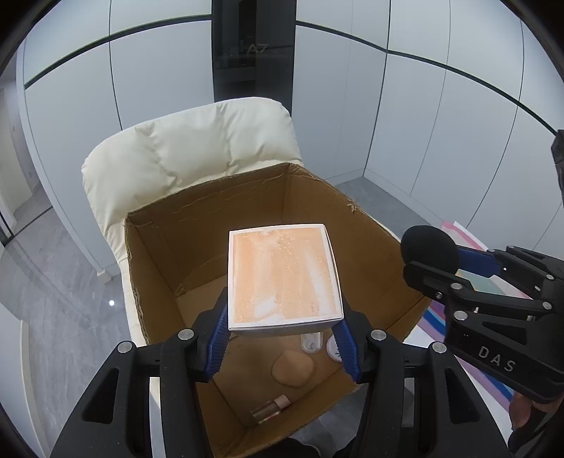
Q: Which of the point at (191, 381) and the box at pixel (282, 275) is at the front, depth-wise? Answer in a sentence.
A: The nearer to the camera, of the point at (191, 381) and the box at pixel (282, 275), is the point at (191, 381).
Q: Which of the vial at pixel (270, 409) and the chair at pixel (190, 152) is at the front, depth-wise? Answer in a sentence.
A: The nearer to the camera, of the vial at pixel (270, 409) and the chair at pixel (190, 152), is the vial.
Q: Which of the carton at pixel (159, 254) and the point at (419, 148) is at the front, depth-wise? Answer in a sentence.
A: The nearer to the camera, of the carton at pixel (159, 254) and the point at (419, 148), is the carton at pixel (159, 254).
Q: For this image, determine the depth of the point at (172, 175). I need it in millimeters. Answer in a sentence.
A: The distance from the camera to the point at (172, 175) is 409 mm.
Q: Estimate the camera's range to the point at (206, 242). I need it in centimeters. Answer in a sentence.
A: The point at (206, 242) lies at roughly 36.3 cm from the camera.
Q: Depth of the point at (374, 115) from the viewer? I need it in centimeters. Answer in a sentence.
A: Relative to the camera, the point at (374, 115) sits at a depth of 122.1 cm.
